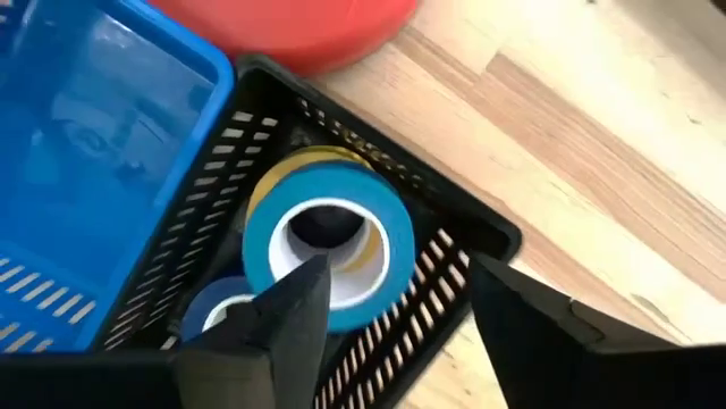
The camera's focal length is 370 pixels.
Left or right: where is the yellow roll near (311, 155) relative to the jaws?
left

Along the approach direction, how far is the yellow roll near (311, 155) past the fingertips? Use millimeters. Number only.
38

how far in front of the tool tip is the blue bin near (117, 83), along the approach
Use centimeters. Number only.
6.8

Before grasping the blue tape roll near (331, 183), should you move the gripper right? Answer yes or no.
no

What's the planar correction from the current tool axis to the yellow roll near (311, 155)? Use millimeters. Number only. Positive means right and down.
(-33, -25)

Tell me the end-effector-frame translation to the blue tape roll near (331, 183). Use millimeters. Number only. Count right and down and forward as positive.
(-23, -21, 16)

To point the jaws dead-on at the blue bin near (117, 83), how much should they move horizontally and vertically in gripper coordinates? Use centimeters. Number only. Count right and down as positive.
(-12.0, -4.9)

